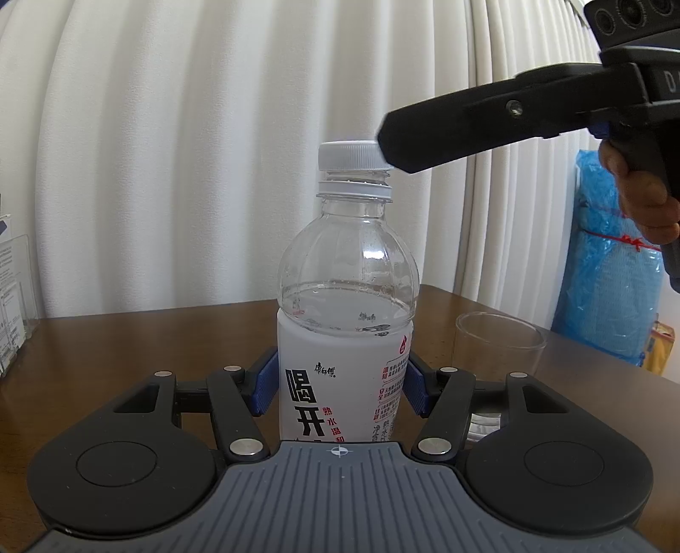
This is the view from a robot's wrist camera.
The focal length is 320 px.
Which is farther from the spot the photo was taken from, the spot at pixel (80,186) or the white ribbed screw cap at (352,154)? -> The spot at pixel (80,186).
